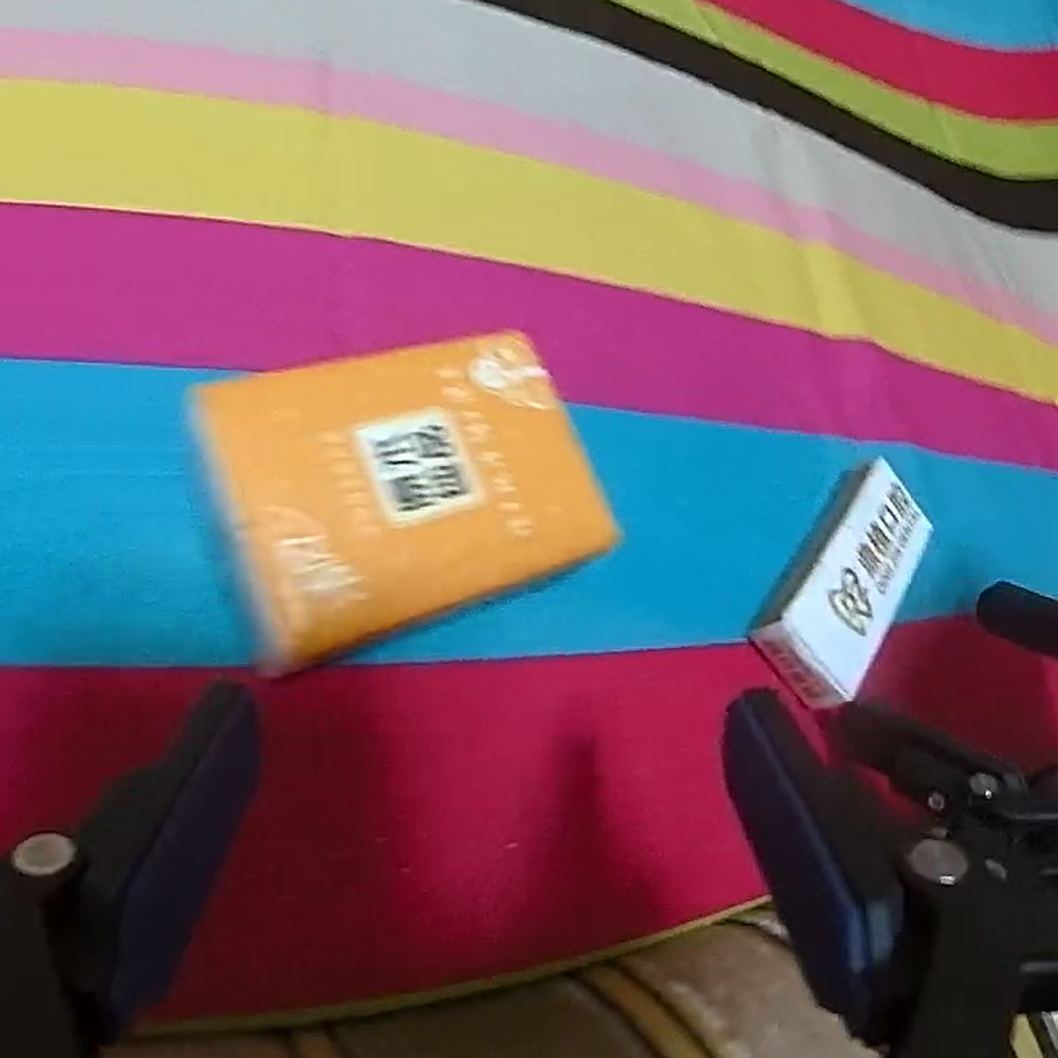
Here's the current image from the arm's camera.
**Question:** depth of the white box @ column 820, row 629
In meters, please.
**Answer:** 0.192 meters.

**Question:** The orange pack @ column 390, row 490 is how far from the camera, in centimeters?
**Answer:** 14.2 centimeters.

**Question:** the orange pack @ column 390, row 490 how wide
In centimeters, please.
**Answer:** 4.9 centimeters.

